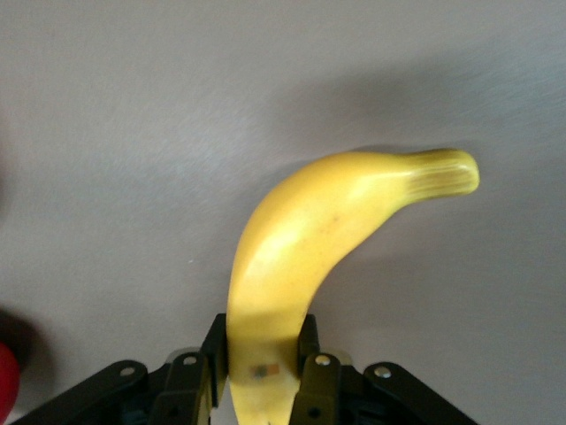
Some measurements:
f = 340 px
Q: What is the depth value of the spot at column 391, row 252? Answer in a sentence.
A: The depth of the spot at column 391, row 252 is 0.165 metres.
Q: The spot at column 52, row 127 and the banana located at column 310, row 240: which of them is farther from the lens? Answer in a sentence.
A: Ranking the spot at column 52, row 127 and the banana located at column 310, row 240 by depth, the farther comes out as the spot at column 52, row 127.
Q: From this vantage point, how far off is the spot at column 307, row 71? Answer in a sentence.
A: The z-distance from the camera to the spot at column 307, row 71 is 0.152 metres.
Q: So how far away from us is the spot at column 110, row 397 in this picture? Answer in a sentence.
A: The estimated depth of the spot at column 110, row 397 from the camera is 0.099 metres.
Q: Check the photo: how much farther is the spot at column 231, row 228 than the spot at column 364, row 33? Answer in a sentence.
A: With the spot at column 364, row 33 set to zero depth, the spot at column 231, row 228 sits at 0.029 metres.
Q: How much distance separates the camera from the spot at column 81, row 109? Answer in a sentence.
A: The spot at column 81, row 109 has a depth from the camera of 0.171 metres.
